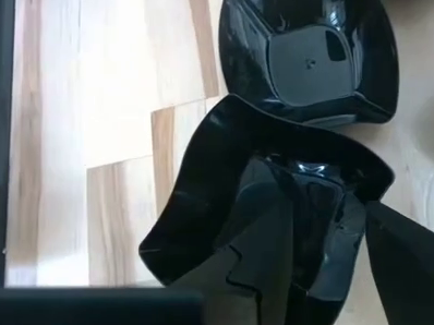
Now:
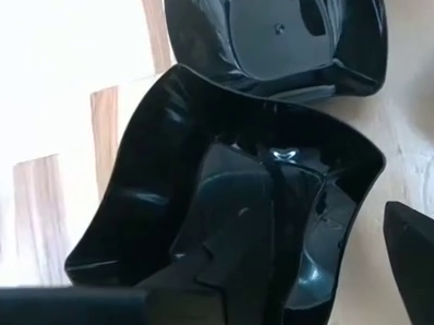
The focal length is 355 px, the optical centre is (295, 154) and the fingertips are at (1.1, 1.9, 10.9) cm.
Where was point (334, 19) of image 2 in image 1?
[355, 57]
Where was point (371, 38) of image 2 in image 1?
[385, 75]
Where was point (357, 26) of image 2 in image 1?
[373, 64]
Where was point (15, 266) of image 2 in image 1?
[87, 255]
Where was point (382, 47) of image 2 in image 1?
[394, 83]
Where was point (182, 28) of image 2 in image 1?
[232, 64]
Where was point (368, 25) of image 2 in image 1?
[382, 64]
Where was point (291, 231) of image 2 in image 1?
[315, 235]
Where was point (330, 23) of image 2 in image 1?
[352, 61]
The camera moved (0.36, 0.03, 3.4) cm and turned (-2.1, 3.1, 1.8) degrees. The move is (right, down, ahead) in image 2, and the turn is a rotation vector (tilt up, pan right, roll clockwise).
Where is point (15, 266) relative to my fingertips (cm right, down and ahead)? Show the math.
In image 1: (87, 255)
Lens distortion: small
With the camera's turn undone = (87, 255) rotated by (2.1, -3.1, -1.8) degrees = (66, 251)
Disparity in x = 66 - 15 = 51 px
Pixels from centre = 66 - 295 = -229 px
Depth = (focal length * move right - pixels from centre * move ahead) / disparity = (355 * 0.36 - (-229) * 3.4) / 51 = (127.8 - (-778.6)) / 51 = 906.4 / 51 = 17.8 cm
Right of the camera ~ -14.2 cm
Down from the camera ~ 5.7 cm
Offset = (right, down, depth) - fingertips = (-14.2, 5.7, 17.8) - (1.1, 1.9, 10.9) = (-15.3, 3.8, 6.9) cm
Between the fingers? no
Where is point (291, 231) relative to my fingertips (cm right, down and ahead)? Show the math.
In image 1: (315, 235)
Lens distortion: small, but the shift is too small to rely on once the turn is undone
Depth by eye ~ 12.3 cm
Right of the camera = (x - centre x) * depth / focal length = (291 - 295) * 12.3 / 355 = -0.1 cm
Down from the camera = (y - centre y) * depth / focal length = (231 - 154) * 12.3 / 355 = 2.7 cm
Offset = (right, down, depth) - fingertips = (-0.1, 2.7, 12.3) - (1.1, 1.9, 10.9) = (-1.2, 0.8, 1.4) cm
Between the fingers? maybe
